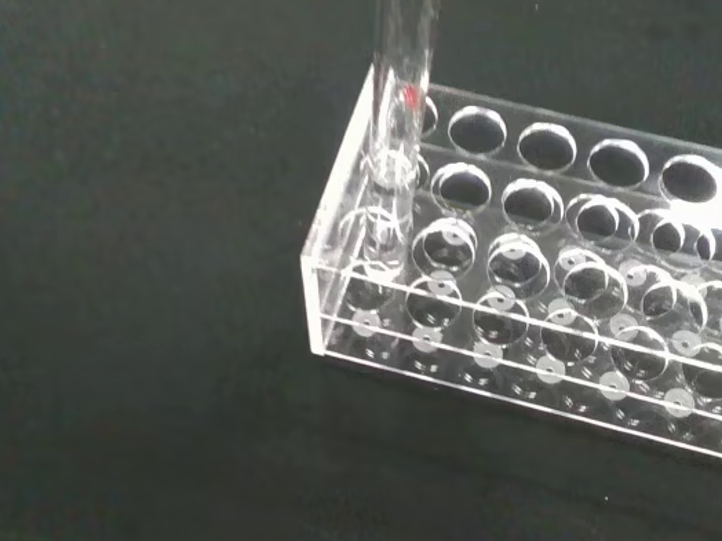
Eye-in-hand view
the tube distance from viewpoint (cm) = 24.6
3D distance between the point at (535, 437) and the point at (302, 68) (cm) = 19.5
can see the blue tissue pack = No
